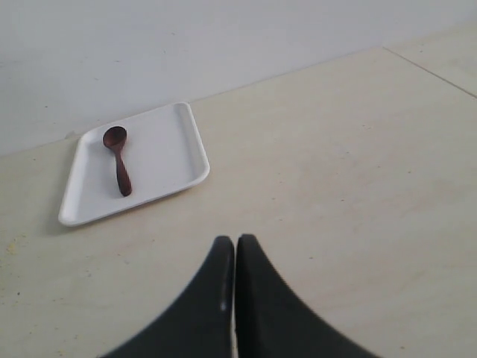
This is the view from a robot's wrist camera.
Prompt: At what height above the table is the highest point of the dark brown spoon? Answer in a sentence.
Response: It reaches 0.019 m.

